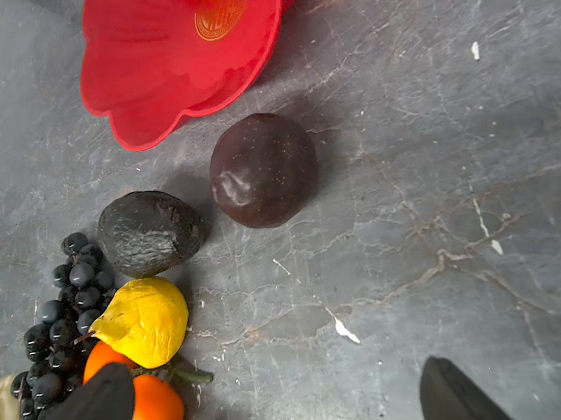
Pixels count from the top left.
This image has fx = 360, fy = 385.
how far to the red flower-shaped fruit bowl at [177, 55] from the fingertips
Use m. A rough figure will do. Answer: 0.28
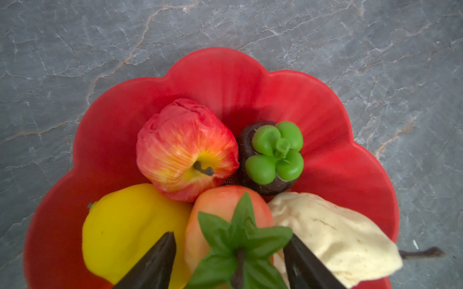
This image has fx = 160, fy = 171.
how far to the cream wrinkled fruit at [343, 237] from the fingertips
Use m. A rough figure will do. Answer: 0.07
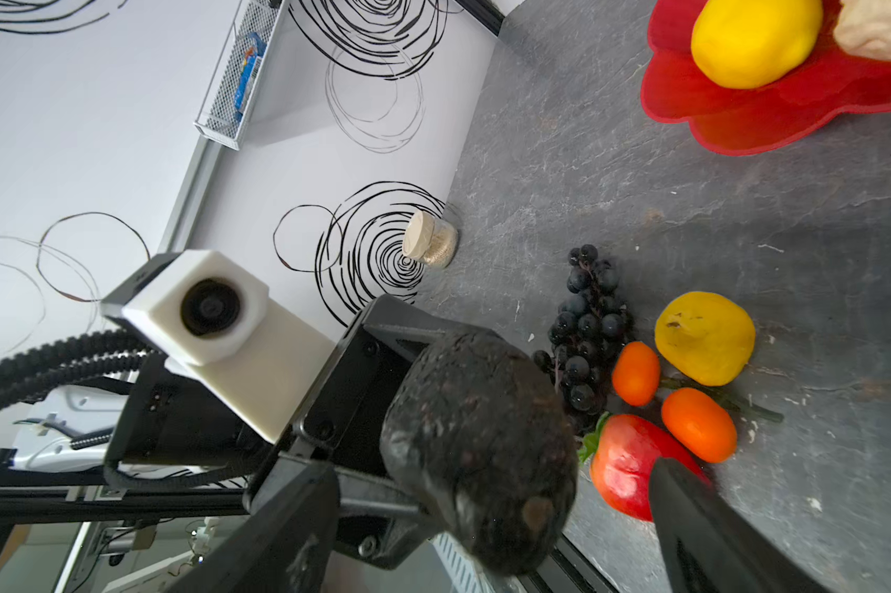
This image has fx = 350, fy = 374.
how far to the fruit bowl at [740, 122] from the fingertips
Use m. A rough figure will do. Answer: 0.29
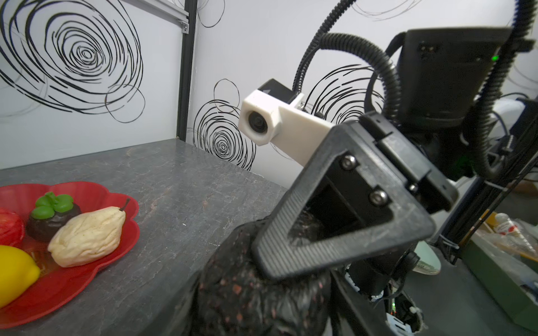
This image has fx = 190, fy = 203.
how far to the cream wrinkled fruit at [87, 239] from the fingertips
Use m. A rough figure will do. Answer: 0.29
